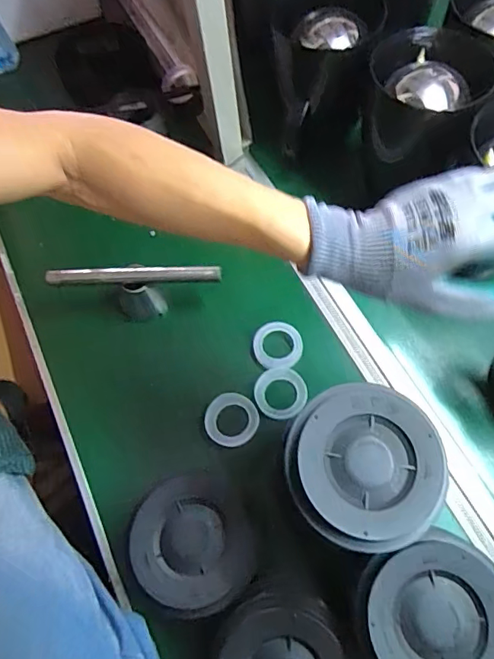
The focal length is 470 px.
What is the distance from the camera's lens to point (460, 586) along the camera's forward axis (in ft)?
1.168

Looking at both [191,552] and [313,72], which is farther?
[313,72]

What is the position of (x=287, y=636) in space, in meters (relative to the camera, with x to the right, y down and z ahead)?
(0.033, 0.252, 0.379)

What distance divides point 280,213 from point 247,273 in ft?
0.892

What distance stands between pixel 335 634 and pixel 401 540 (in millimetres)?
121

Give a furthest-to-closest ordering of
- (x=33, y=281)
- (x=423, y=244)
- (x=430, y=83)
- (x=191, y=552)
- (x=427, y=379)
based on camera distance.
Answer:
(x=33, y=281), (x=427, y=379), (x=430, y=83), (x=191, y=552), (x=423, y=244)

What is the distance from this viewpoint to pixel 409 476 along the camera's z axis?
343mm

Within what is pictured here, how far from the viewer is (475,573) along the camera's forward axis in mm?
354

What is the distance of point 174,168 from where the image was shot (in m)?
0.334

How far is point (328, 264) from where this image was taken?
1.121ft

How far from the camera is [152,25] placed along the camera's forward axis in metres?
0.839

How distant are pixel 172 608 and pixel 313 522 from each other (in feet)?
0.536

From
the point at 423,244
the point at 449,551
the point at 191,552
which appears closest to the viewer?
the point at 423,244

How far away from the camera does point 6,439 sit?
534 mm

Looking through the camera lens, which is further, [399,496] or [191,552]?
[191,552]

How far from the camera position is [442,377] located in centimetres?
55.5

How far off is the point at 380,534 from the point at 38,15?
114.8 cm

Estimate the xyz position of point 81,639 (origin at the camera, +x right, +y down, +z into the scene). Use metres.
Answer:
(-0.130, 0.245, 0.373)

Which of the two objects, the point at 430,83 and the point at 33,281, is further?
the point at 33,281

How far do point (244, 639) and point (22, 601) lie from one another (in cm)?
18.5

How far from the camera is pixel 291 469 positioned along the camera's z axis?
1.160ft

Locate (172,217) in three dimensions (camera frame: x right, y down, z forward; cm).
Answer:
(-5.7, -8.6, 36.5)

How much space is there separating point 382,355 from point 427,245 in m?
0.278
